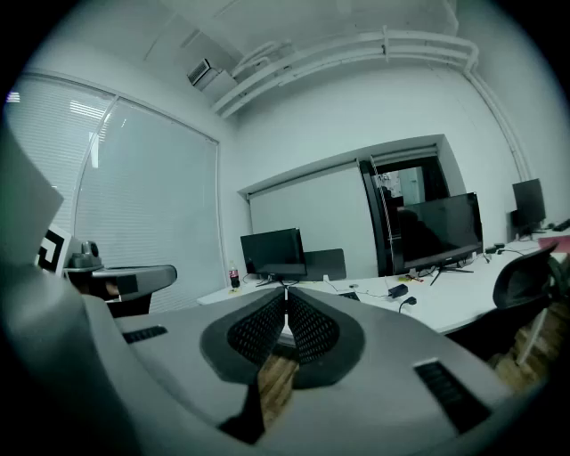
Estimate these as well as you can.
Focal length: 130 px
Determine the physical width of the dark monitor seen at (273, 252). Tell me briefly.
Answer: Just about 38.1 cm.
